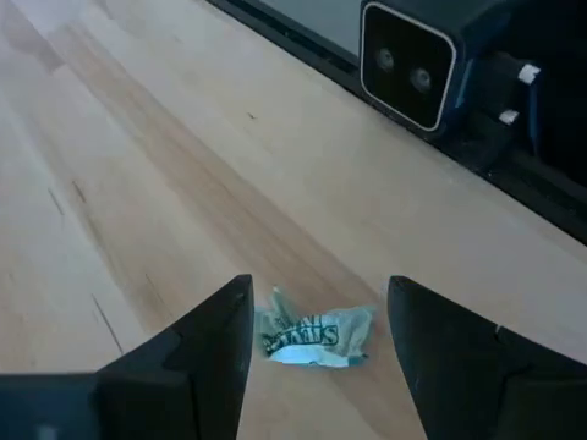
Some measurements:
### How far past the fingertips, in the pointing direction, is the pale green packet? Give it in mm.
About 18 mm.

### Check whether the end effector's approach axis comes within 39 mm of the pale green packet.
Yes.

